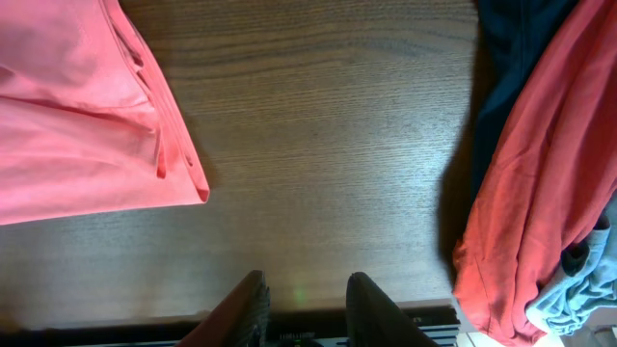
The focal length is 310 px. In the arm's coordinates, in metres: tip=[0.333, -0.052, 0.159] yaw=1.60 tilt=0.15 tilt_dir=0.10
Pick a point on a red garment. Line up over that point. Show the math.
Red garment: pixel (547, 189)
Going straight down, the gripper lands at: (304, 95)
Gap right in the picture ≈ 0.179 m
Gap up in the picture ≈ -0.053 m
Picture right, in the arm's axes = (cos(yaw), sin(yaw)) = (cos(1.60), sin(1.60)) = (-0.029, 1.000)
Picture up, in the arm's axes = (-sin(yaw), cos(yaw)) = (-1.000, -0.029)
Move = gap right * picture right + gap up * picture up = 0.179 * (-0.029, 1.000) + (-0.053) * (-1.000, -0.029) = (0.048, 0.181) m
Goal = tip + move = (0.333, -0.052) + (0.048, 0.181) = (0.381, 0.129) m
Length of the move = sqrt(0.048^2 + 0.181^2) = 0.187 m
Lined up before the move (within 0.02 m)? 0.187 >= 0.02, so no
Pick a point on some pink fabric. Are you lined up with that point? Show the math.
Pink fabric: pixel (99, 155)
Going straight down, the gripper lands at: (304, 95)
Gap right in the picture ≈ -0.176 m
Gap up in the picture ≈ -0.054 m
Picture right, in the arm's axes = (cos(yaw), sin(yaw)) = (cos(1.60), sin(1.60)) = (-0.029, 1.000)
Picture up, in the arm's axes = (-sin(yaw), cos(yaw)) = (-1.000, -0.029)
Move = gap right * picture right + gap up * picture up = -0.176 * (-0.029, 1.000) + (-0.054) * (-1.000, -0.029) = (0.059, -0.174) m
Goal = tip + move = (0.333, -0.052) + (0.059, -0.174) = (0.392, -0.226) m
Length of the move = sqrt(0.059^2 + (-0.174)^2) = 0.184 m
Lined up (within 0.02 m)? 0.184 >= 0.02, so no
